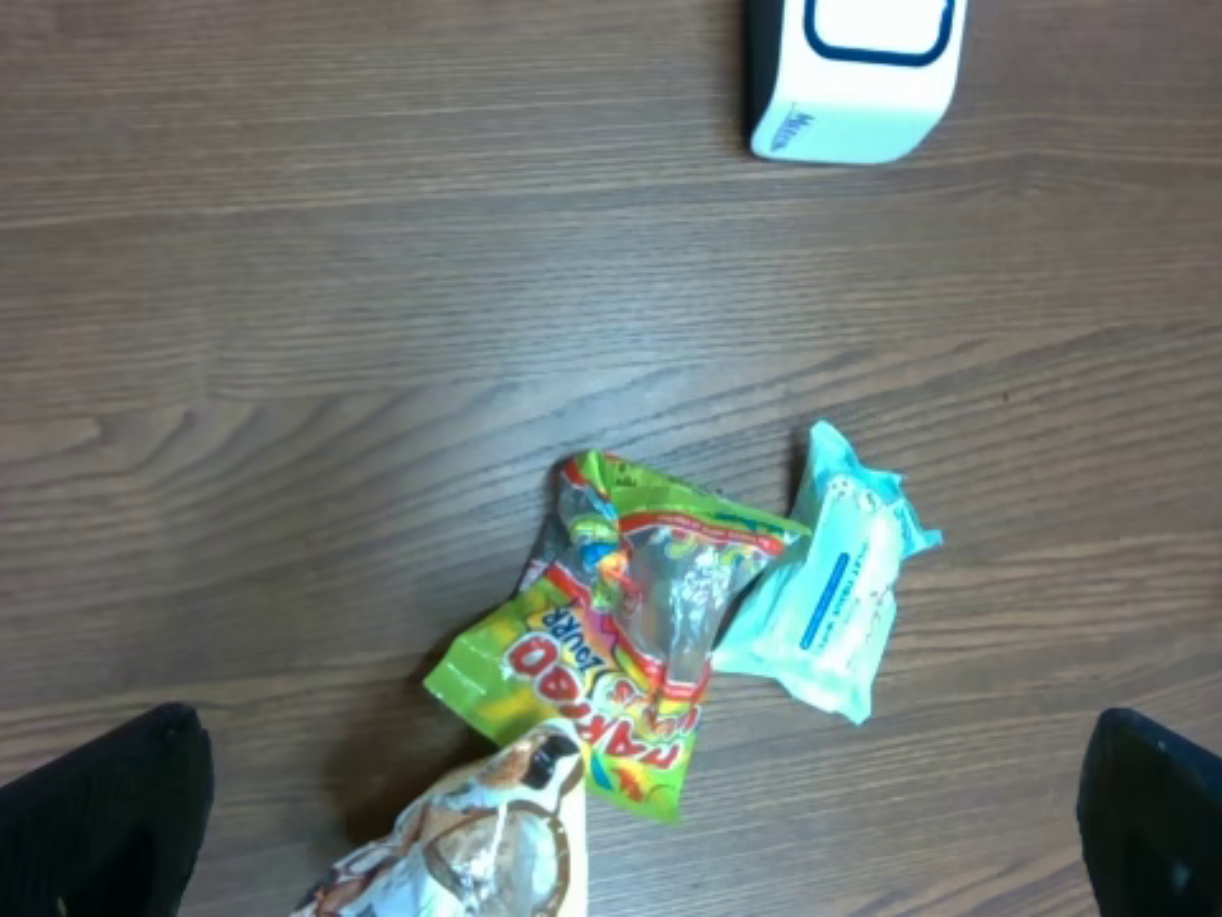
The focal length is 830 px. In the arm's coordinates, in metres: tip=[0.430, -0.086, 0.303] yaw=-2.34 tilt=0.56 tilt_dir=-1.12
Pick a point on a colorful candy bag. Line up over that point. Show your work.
Colorful candy bag: pixel (589, 650)
Where the gripper would land: (496, 570)
Offset right in the picture ≈ 0.039 m
Offset up in the picture ≈ -0.033 m
Picture right, in the arm's axes = (cos(yaw), sin(yaw)) = (cos(-2.34), sin(-2.34)) = (-0.696, -0.718)
Picture up, in the arm's axes = (-sin(yaw), cos(yaw)) = (0.718, -0.696)
Move = offset right * picture right + offset up * picture up = 0.039 * (-0.696, -0.718) + (-0.033) * (0.718, -0.696) = (-0.051, -0.005) m
New position = tip + move = (0.430, -0.086) + (-0.051, -0.005) = (0.379, -0.091) m
Distance to move = sqrt((-0.051)^2 + (-0.005)^2) = 0.051 m
Lined up before moving (within 0.02 m)? 0.051 >= 0.02, so no
